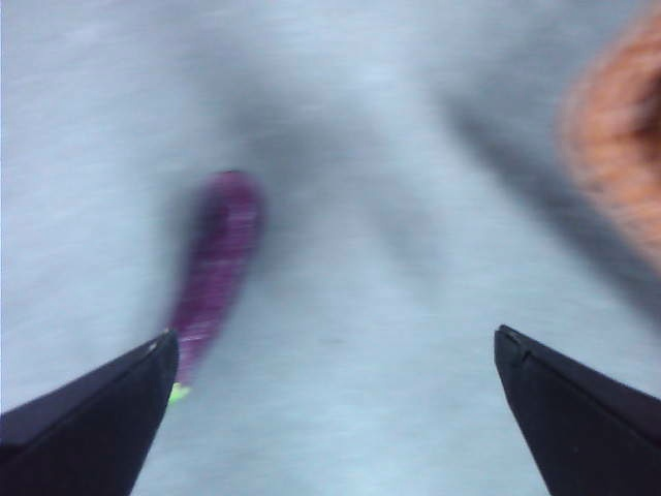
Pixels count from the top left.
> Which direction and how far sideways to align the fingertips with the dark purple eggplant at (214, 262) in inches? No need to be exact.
3 inches left
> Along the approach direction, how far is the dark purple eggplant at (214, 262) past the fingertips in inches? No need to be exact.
About 7 inches
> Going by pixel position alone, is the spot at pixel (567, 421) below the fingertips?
Yes
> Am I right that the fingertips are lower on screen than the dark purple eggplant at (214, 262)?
Yes
